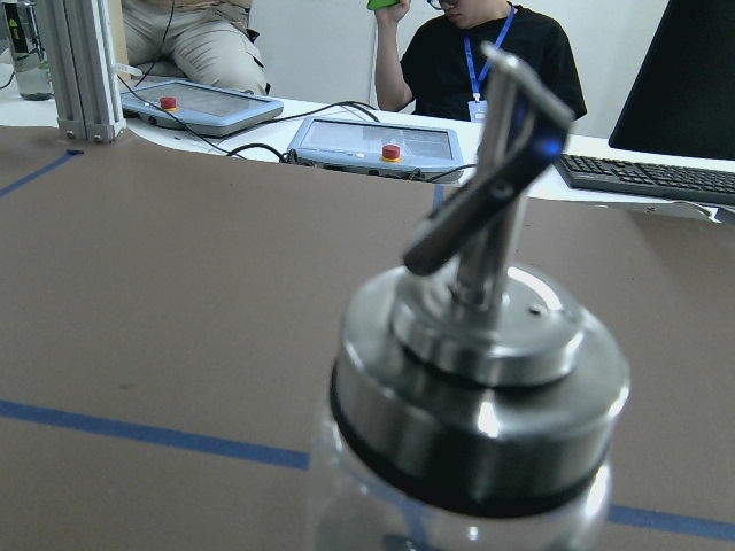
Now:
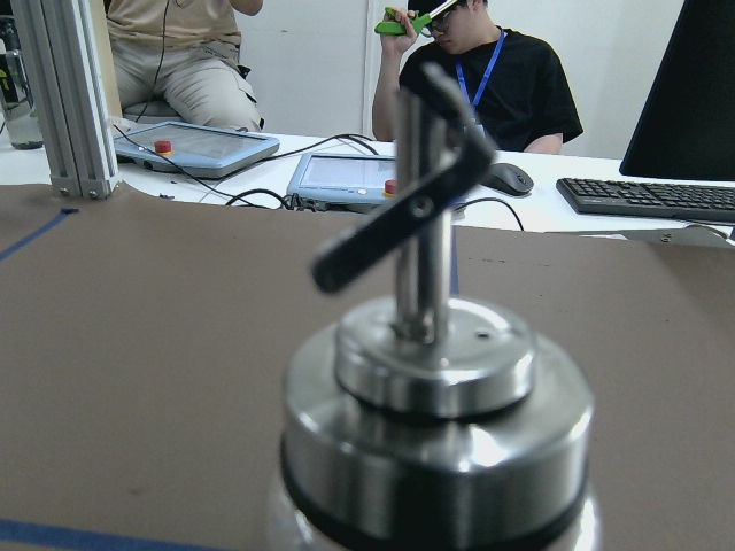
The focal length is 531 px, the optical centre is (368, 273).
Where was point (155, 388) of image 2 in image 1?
[148, 306]
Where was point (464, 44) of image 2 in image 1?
[474, 18]
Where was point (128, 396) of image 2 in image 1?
[123, 311]
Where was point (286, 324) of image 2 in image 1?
[273, 261]
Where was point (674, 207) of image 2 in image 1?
[665, 186]
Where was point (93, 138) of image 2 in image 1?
[100, 84]
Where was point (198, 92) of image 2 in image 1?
[206, 53]
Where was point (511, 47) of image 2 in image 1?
[520, 24]
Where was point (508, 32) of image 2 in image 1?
[518, 9]
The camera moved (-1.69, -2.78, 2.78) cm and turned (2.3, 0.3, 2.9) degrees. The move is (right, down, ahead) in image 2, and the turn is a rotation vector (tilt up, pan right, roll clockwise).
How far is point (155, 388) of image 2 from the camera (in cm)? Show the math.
Same point in image 1: (148, 306)
Lens distortion: small
With the camera's turn undone = (148, 306) rotated by (-2.3, -0.3, -2.9) degrees = (146, 339)
Disparity in y = 339 - 388 = -49 px
Pixels from centre = 339 - 273 = 66 px
Depth = (focal length × move down - pixels from centre × move ahead) / disparity = (531 × (-2.78) - 66 × 2.78) / (-49) = (-1476.18 - 183.48) / (-49) = -1659.66 / (-49) = 33.9 cm
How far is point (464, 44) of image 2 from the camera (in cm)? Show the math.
Same point in image 1: (474, 18)
Lens distortion: small
With the camera's turn undone = (474, 18) rotated by (-2.3, -0.3, -2.9) degrees = (457, 39)
Disparity in x = 457 - 464 = -7 px, too small to triangulate
Depth ≈ 158.3 cm
